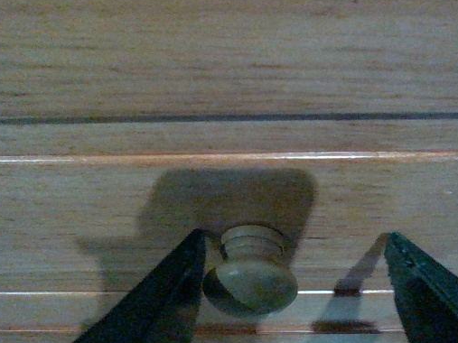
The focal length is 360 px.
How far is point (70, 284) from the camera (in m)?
0.122
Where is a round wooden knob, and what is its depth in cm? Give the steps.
Pixel: (249, 272)
Edges: (236, 226), (257, 317)
Apparent size = sqrt((257 - 236)**2 + (317 - 226)**2) = 93 px
True size ~ 2.4 cm
Distance = focal length * true size / apparent size = 360 * 2.4 / 93 = 9.3 cm
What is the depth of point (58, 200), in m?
0.090
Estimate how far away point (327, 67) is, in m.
0.065
